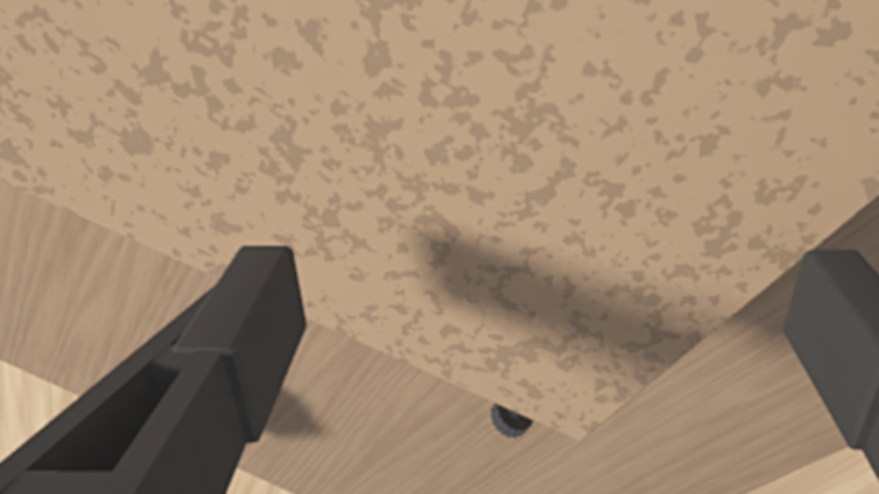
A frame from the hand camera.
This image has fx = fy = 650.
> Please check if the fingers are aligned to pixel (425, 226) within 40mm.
Yes.
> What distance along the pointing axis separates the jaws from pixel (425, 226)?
Approx. 15mm.
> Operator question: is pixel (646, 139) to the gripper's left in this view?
No.
